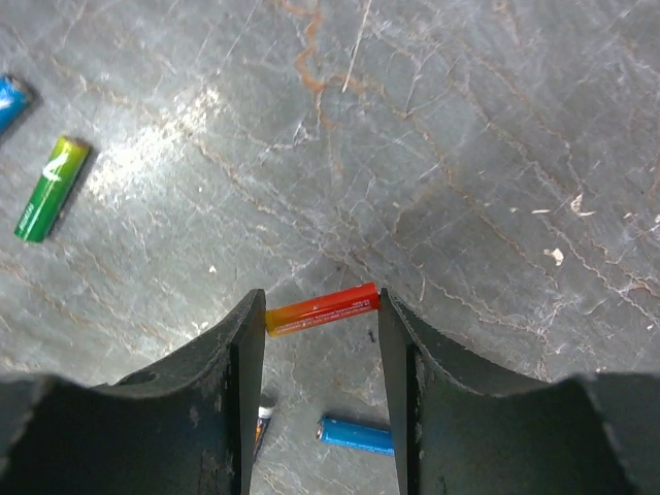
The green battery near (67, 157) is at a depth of 151 mm.
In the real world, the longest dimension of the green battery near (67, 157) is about 43 mm.
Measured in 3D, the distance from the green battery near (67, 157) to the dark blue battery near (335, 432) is 158 mm.
